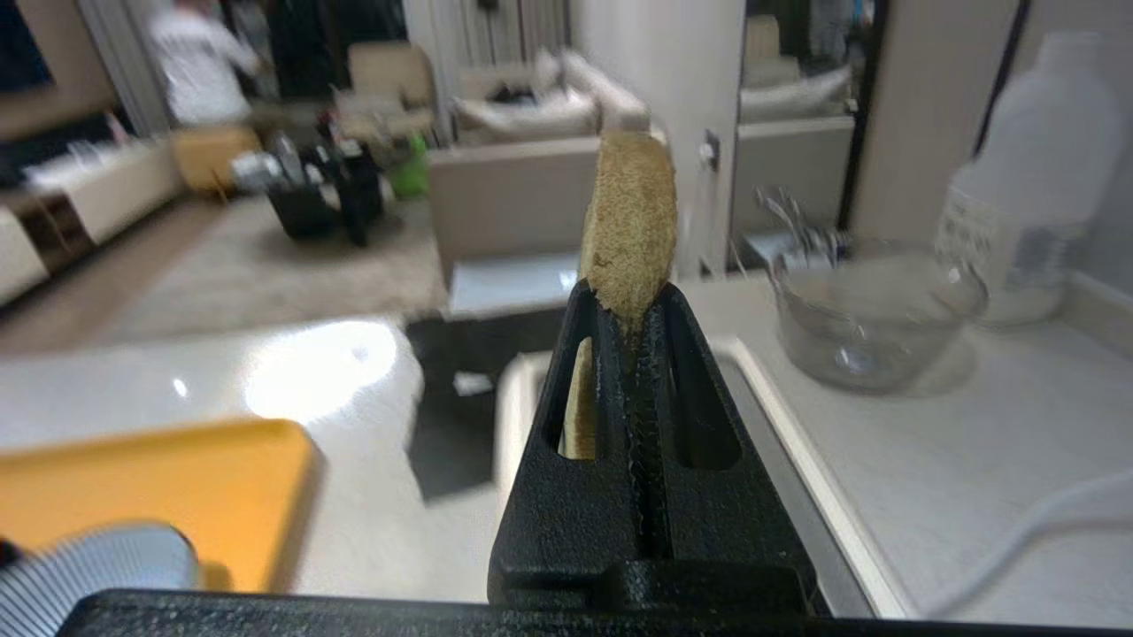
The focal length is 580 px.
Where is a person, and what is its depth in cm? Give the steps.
Position in the image: (199, 61)
Edge pixels: (163, 73), (250, 47)
Size in pixels = sqrt((250 - 163)**2 + (73 - 47)**2) = 91 px
Actual size ~ 48.5 cm
Depth = focal length * actual size / size in pixels = 580 * 48.5 / 91 = 309.1 cm
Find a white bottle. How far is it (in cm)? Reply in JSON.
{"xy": [1031, 176], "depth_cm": 50.2}
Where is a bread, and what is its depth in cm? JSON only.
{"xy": [630, 211], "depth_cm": 12.0}
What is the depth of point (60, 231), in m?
2.746
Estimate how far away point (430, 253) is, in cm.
276.5
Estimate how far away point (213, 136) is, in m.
3.349
